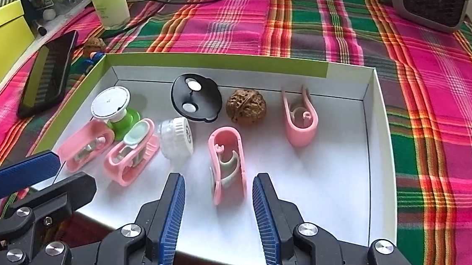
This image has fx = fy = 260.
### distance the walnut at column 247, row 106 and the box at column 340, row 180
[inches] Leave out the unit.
3.2

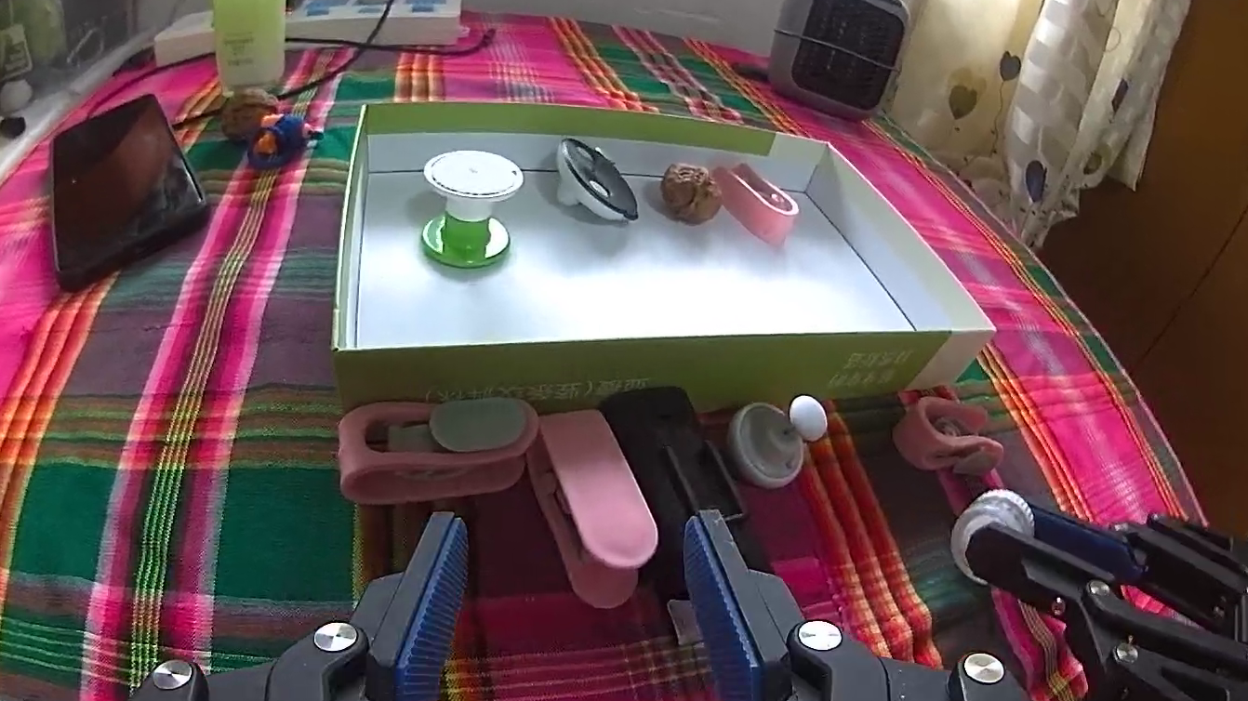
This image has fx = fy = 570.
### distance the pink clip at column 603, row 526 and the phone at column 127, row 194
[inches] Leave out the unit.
9.6

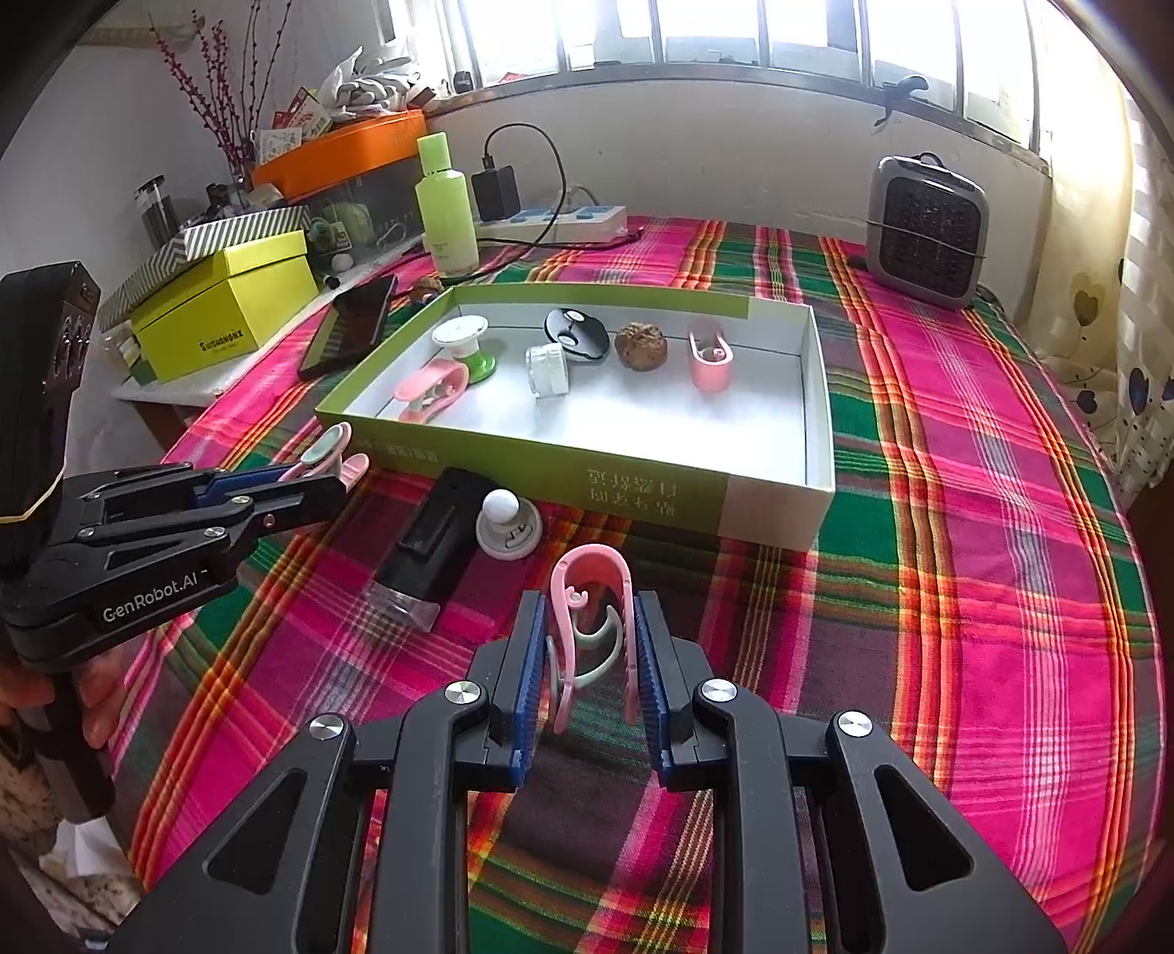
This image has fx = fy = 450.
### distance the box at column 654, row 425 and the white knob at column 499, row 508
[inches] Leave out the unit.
3.8

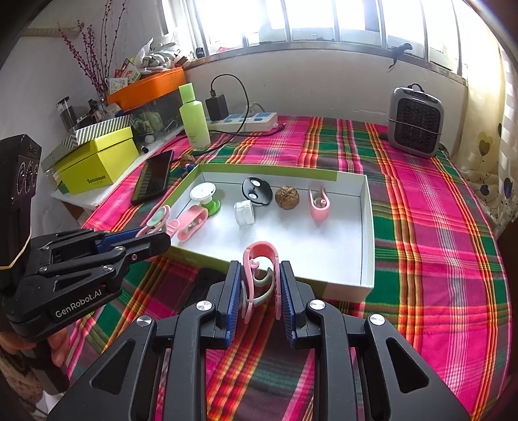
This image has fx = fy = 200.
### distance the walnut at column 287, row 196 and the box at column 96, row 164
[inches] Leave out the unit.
18.2

